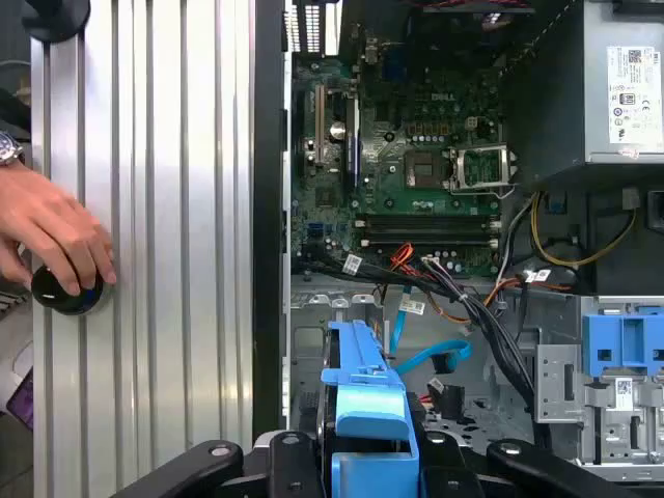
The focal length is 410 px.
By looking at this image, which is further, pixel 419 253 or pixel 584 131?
pixel 419 253

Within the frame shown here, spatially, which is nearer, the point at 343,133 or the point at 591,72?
the point at 591,72

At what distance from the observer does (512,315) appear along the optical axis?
417mm

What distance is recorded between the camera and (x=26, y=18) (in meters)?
0.47

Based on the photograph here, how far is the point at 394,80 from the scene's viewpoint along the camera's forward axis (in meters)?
0.46

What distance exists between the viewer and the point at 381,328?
319 millimetres

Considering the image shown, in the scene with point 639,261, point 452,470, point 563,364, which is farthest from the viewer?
point 639,261

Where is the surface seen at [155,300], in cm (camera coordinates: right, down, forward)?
(-20.0, 5.4, 47.2)

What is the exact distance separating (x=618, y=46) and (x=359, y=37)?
0.23 m

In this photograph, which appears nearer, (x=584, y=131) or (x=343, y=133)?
(x=584, y=131)

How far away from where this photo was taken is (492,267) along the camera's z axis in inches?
18.10

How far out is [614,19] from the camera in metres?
0.33

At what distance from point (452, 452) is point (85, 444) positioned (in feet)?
1.68

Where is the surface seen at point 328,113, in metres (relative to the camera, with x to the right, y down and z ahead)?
(-0.001, -0.154, 0.454)

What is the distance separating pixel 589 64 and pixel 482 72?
0.506 feet

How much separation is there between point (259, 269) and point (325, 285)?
178mm

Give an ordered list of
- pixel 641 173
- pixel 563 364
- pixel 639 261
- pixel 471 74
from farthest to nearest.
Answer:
pixel 471 74
pixel 639 261
pixel 641 173
pixel 563 364

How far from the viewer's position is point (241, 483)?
0.10m

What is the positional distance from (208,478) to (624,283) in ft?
1.51

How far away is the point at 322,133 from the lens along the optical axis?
44.7 cm

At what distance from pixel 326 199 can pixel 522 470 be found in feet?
1.24

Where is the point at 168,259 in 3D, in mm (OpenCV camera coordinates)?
(-185, 7, 473)

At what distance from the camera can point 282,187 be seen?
305mm
